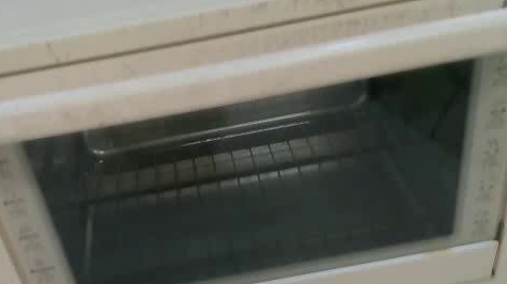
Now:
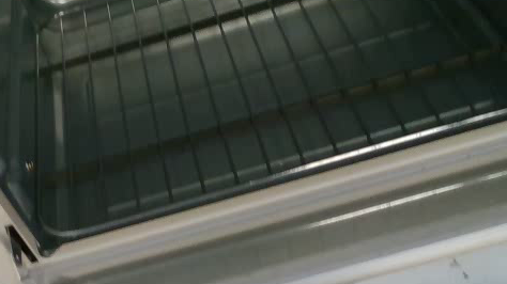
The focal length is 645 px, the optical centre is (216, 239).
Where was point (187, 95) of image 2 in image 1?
[188, 231]
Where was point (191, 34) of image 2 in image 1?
[196, 187]
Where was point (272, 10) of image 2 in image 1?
[257, 175]
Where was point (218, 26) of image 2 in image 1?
[217, 183]
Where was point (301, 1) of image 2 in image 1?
[279, 171]
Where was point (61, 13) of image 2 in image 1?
[101, 161]
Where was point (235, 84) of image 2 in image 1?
[224, 227]
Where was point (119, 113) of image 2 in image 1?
[135, 239]
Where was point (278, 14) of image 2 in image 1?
[261, 179]
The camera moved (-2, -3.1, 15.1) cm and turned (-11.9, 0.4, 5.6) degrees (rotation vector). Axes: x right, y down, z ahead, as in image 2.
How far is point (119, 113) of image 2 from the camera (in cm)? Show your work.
Same point in image 1: (135, 239)
Lens distortion: small
Without the rotation = (135, 239) rotated by (11.9, -0.4, -5.6) degrees = (122, 112)
Parallax in x = 122 - 119 = 3 px, too small to triangulate
Depth by eye ≈ 52.8 cm
